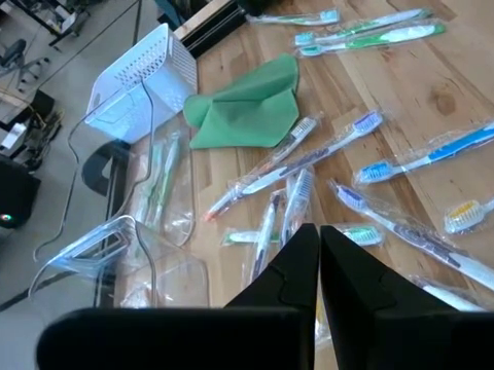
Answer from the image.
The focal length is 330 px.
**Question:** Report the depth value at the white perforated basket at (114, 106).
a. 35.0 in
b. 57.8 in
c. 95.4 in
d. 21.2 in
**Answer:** d

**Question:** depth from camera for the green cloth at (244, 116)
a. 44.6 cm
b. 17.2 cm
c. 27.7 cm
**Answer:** a

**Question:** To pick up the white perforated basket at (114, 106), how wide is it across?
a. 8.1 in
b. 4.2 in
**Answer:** a

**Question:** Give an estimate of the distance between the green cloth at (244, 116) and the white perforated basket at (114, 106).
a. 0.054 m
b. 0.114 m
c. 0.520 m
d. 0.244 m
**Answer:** d

